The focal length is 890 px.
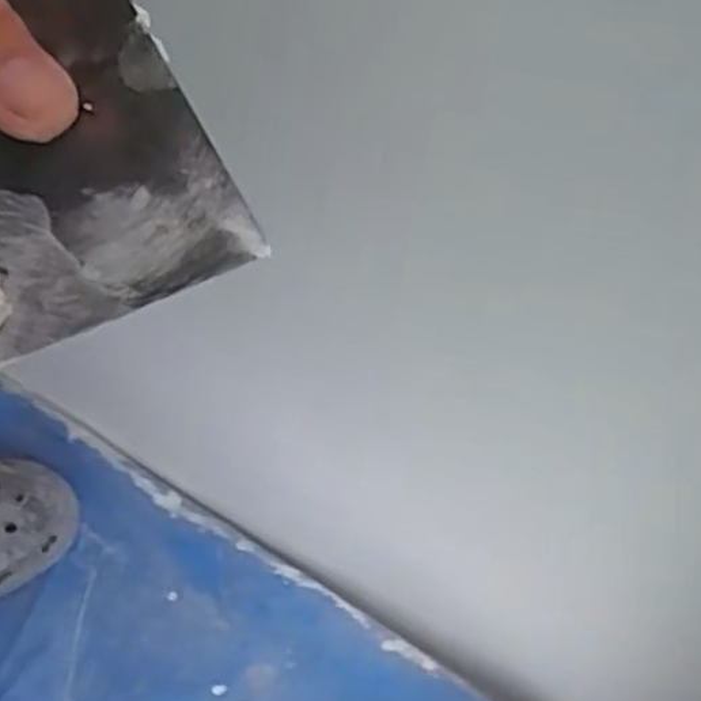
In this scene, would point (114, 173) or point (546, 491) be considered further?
point (546, 491)

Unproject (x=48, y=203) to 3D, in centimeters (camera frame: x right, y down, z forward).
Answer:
(-6.5, -3.3, 20.4)

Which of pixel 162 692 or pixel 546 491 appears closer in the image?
pixel 546 491

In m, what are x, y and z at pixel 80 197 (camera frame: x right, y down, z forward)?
(-0.057, -0.033, 0.201)

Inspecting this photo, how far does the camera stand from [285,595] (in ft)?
2.088

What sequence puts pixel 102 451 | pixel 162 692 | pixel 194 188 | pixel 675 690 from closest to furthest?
pixel 194 188, pixel 675 690, pixel 162 692, pixel 102 451

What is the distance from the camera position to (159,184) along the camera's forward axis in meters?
0.195

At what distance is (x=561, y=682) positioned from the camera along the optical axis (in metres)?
0.570

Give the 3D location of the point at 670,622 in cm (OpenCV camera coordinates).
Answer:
(18.9, 16.0, 51.2)

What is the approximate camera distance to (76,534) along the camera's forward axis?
2.257ft

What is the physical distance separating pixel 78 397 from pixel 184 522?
0.126m

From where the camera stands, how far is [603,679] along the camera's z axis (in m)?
0.548

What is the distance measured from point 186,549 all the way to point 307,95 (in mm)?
363

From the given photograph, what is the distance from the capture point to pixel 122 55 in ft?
0.642

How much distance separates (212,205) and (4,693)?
53.4 cm

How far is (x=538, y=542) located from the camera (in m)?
0.540

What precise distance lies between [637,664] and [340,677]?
0.192 metres

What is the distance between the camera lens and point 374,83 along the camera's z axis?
41.6 cm

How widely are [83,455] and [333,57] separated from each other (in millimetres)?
416

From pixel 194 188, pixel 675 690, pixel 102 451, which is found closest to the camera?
pixel 194 188

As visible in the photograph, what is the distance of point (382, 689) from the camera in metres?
0.586

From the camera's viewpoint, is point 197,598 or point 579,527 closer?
point 579,527

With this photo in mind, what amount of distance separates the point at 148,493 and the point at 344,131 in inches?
14.06
